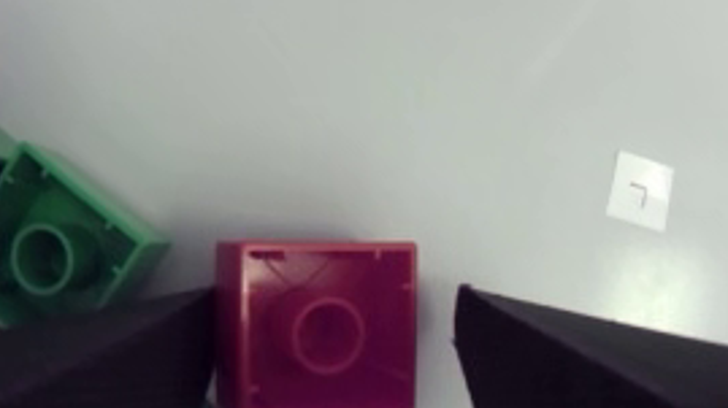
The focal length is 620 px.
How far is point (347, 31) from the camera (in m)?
0.132
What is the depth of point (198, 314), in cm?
10.9
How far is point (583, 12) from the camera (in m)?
0.135
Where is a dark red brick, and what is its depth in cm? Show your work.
Position in the image: (315, 330)
Edges: (220, 337), (415, 337)
Span in pixels = 415 - 220 = 195 px
Actual span ~ 3.6 cm
Depth = focal length * actual span / span in pixels = 620 * 3.6 / 195 = 11.4 cm
